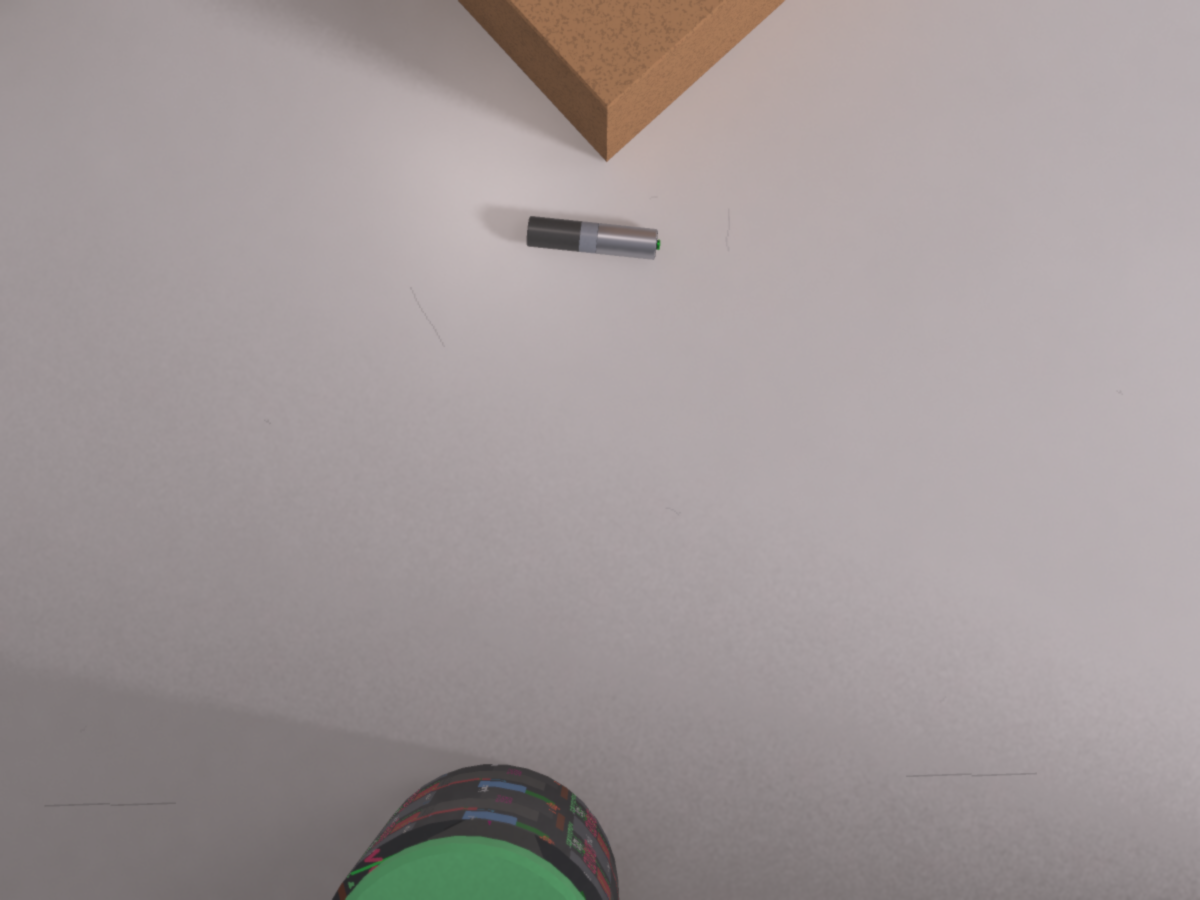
<question>What distance separates the battery near (592, 237) from point (1151, 163)?</question>
<answer>7.7in or so.</answer>
<question>What distance separates point (599, 846) from point (622, 78)?</question>
<answer>9.3in or so.</answer>
<question>What distance separates point (695, 188) from point (653, 247)?</question>
<answer>1.1in or so.</answer>
